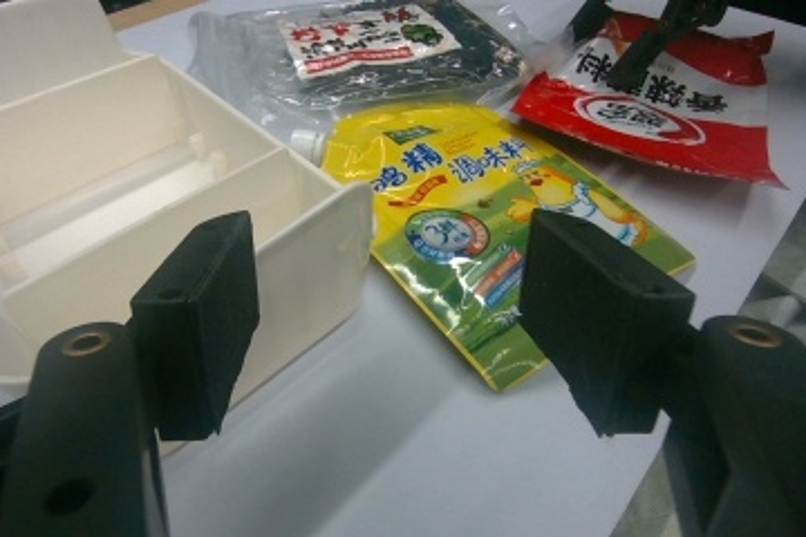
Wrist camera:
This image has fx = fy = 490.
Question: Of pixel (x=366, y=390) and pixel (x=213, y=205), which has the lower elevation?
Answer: Pixel (x=366, y=390)

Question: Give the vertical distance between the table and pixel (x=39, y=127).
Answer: 4.7 cm

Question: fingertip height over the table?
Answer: 11.5 cm

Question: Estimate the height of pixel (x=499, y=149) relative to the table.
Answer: 1.8 cm

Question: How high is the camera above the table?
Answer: 19.4 cm

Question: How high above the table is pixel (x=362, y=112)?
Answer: 1.5 cm

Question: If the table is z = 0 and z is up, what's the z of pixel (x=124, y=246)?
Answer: 5.6 cm

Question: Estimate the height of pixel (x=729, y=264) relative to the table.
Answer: 0.0 cm

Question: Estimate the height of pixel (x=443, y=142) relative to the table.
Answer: 2.0 cm

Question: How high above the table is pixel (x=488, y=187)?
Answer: 1.7 cm

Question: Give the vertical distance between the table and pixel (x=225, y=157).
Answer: 1.8 cm

